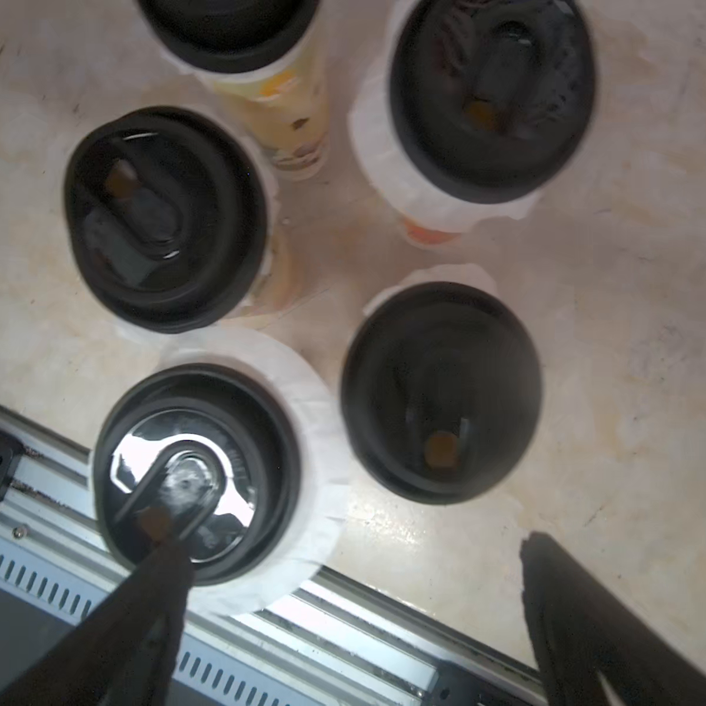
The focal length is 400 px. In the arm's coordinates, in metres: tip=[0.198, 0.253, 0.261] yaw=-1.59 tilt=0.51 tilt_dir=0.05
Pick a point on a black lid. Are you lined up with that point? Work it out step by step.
Black lid: at (440, 383)
Spot straight below the gripper: (365, 424)
Error right in the picture ≈ 0.032 m
Error up in the picture ≈ 0.041 m
Picture right, in the arm's axes = (cos(yaw), sin(yaw)) = (cos(-1.59), sin(-1.59)) = (-0.019, -1.000)
Picture up, in the arm's axes = (-sin(yaw), cos(yaw)) = (1.000, -0.019)
Move = error right × picture right + error up × picture up = 0.032 × (-0.019, -1.000) + 0.041 × (1.000, -0.019) = (0.040, -0.033) m
Goal = tip + move = (0.198, 0.253) + (0.040, -0.033) = (0.238, 0.220) m
Length of the move = √(0.040² + (-0.033)²) = 0.052 m
Lined up (within 0.02 m)? 0.052 ≥ 0.02, so no
